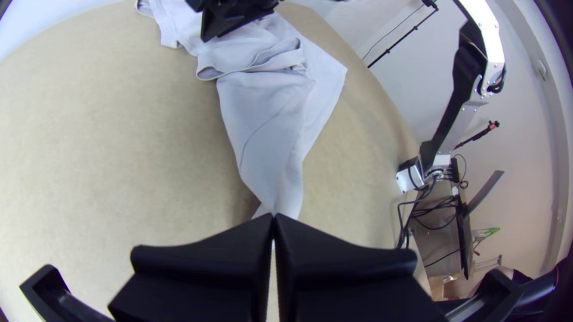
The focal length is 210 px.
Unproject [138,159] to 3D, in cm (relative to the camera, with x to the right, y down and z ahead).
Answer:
(-15.2, -0.4, 19.7)

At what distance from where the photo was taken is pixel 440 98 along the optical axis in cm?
125.9

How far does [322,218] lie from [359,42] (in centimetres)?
164.2

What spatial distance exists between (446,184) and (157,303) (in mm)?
935

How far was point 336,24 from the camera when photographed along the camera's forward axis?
999 millimetres

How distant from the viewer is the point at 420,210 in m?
0.678

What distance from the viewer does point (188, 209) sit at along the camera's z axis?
20.8cm

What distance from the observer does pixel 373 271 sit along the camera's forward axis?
1.46 inches

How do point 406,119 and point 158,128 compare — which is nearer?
point 158,128

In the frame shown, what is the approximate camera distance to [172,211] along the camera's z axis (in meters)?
0.198

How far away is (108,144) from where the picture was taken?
7.19 inches

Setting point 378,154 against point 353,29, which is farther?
point 353,29

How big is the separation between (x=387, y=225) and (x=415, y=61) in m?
1.520

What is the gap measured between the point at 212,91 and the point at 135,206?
0.620 ft

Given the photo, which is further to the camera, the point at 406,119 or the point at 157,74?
the point at 406,119

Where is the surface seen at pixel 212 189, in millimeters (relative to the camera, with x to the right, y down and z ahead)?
(-70, 31, 230)

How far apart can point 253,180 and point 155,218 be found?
0.377ft

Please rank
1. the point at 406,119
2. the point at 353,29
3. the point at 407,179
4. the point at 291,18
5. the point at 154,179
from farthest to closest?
the point at 406,119 > the point at 353,29 > the point at 291,18 > the point at 407,179 > the point at 154,179

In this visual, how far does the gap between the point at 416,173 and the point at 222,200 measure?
17.52 inches

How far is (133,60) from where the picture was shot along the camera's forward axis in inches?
9.14

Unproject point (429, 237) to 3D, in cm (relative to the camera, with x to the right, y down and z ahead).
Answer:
(64.4, 30.8, 62.8)

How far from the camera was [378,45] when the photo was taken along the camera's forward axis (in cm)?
127.0

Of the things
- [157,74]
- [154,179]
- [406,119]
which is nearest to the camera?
[154,179]
